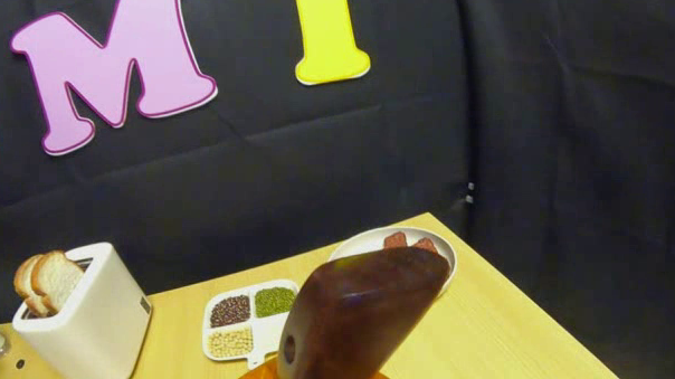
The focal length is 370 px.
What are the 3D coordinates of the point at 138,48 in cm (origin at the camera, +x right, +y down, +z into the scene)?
(-34.5, -28.7, 51.6)

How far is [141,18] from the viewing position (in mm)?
499

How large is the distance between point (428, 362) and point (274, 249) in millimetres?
454

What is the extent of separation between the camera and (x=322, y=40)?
637 millimetres

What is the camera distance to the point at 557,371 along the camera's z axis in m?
0.30

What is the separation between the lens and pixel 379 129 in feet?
2.43

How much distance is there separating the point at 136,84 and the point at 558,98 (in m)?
0.82

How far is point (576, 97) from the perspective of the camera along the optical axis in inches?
23.53

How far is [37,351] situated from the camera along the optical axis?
0.31m

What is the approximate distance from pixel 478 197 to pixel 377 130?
1.176ft

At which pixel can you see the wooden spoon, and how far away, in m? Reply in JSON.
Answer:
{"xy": [357, 320], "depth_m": 0.071}

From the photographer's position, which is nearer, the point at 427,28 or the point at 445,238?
the point at 445,238

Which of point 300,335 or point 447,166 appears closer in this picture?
point 300,335

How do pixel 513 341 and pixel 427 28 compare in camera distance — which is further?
pixel 427 28

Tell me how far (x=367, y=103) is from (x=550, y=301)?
0.70 m

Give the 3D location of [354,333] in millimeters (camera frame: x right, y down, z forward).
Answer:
(4, 35, 72)

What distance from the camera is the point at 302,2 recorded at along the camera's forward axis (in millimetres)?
598

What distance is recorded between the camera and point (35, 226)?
1.727 feet
